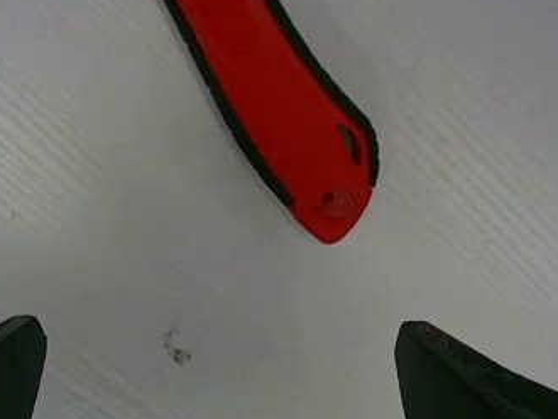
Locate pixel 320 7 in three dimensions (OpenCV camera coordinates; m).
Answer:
(0.013, -0.066, 0.221)

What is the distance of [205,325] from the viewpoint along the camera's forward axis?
258 millimetres

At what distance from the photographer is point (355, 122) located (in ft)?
0.713

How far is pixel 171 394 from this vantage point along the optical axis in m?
0.268

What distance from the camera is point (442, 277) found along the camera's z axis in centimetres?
26.0

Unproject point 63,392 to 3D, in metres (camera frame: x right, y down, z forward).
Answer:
(-0.089, 0.075, 0.263)

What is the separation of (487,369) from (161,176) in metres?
0.152

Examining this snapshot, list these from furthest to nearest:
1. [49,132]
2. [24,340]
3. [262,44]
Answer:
[49,132] > [262,44] > [24,340]

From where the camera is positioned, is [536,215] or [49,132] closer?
[49,132]

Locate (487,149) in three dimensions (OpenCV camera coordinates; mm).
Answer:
(75, -21, 244)

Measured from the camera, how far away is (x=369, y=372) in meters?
0.273

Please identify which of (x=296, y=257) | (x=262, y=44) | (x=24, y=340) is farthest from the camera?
(x=296, y=257)

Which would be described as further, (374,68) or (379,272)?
(379,272)

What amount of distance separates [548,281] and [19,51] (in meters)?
0.214

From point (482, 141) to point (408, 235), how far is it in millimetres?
43

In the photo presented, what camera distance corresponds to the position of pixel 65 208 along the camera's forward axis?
236 millimetres

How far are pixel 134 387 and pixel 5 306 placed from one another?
2.40 inches

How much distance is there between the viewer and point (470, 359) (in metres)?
0.116

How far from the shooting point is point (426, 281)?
260 millimetres

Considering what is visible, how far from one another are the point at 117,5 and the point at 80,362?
137mm

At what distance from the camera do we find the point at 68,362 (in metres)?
0.258

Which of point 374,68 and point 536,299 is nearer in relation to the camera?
point 374,68

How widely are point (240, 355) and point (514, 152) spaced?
5.10 inches
